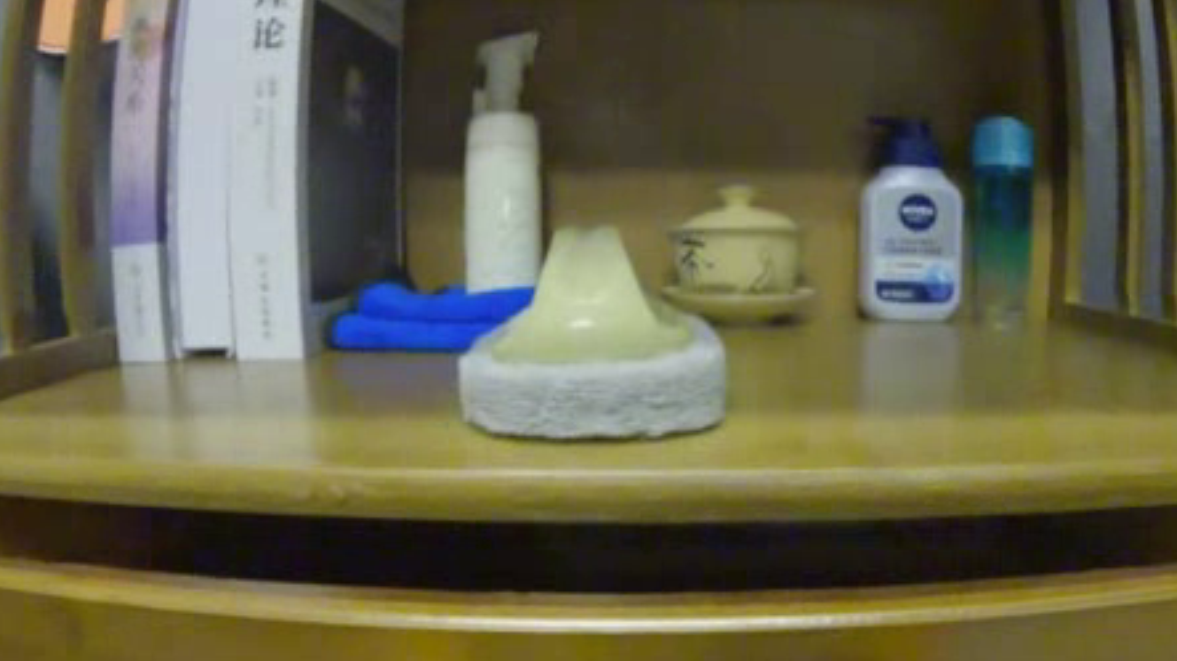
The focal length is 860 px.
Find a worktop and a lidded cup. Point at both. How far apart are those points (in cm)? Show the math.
Worktop: pixel (662, 449), depth: about 20.7 cm
Lidded cup: pixel (739, 250), depth: about 44.1 cm
Difference across the image: about 11.2 cm
Depth difference = 44.1 - 20.7 = 23.4 cm
Total distance = sqrt(difference across the image^2 + depth difference^2) = sqrt(11.2^2 + 23.4^2) = 25.9 cm
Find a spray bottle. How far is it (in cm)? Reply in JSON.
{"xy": [503, 168], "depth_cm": 46.2}
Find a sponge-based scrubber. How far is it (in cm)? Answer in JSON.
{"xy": [593, 349], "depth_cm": 21.6}
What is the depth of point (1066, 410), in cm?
24.7
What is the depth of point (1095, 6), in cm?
43.1
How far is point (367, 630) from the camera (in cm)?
13.7
